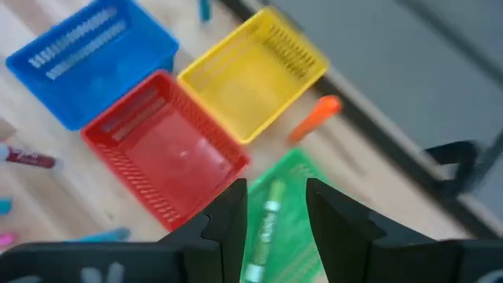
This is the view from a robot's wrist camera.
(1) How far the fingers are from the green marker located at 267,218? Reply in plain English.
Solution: The straight-line distance between the gripper tips and the green marker located at 267,218 is 21 cm.
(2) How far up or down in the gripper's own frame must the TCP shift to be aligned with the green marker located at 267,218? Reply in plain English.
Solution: The up/down offset of the green marker located at 267,218 from the tool axis, in the tool frame, is 14 cm down.
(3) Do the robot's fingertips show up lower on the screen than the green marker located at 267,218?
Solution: No.
